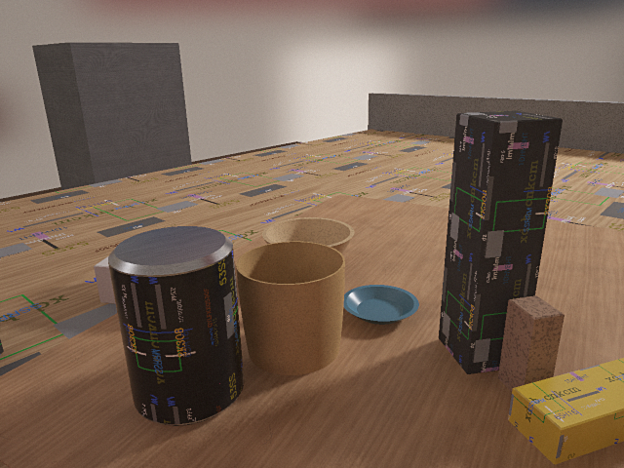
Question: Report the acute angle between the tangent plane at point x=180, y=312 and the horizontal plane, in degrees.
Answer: 90

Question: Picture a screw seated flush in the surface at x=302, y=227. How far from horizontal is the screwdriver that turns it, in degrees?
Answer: 27

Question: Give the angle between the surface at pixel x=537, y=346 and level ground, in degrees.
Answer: 90

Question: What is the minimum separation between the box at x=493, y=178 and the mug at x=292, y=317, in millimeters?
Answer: 77

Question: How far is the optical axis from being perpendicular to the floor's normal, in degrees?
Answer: 20

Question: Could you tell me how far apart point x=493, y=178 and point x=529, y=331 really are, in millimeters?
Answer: 98

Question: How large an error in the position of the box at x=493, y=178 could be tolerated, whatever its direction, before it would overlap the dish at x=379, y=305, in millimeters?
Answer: 27

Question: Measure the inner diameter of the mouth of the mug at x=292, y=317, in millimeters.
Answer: 77

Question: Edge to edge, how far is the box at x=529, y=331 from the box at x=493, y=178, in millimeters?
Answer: 7

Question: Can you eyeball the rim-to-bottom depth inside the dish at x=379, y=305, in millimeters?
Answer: 8

